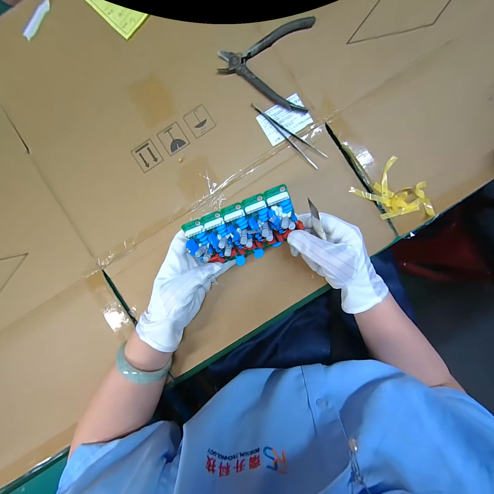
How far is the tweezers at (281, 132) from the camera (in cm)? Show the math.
Opposite edges: (251, 104), (327, 157)
True span parallel to the image plane ≈ 13.7 cm
Span in pixels = √((327 - 251)² + (157 - 104)²) = 93 px
Focal length ≈ 220 px
Distance = focal length × true span / span in pixels = 220 × 13.7 / 93 = 32.4 cm
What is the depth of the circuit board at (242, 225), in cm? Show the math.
Opposite edges: (186, 250), (293, 208)
True span parallel to the image plane ≈ 13.6 cm
Span in pixels = √((293 - 186)² + (250 - 208)²) = 115 px
Distance = focal length × true span / span in pixels = 220 × 13.6 / 115 = 26.0 cm
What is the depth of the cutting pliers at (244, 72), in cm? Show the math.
Opposite edges: (217, 72), (315, 18)
True span parallel to the image plane ≈ 16.4 cm
Span in pixels = √((315 - 217)² + (72 - 18)²) = 112 px
Distance = focal length × true span / span in pixels = 220 × 16.4 / 112 = 32.2 cm
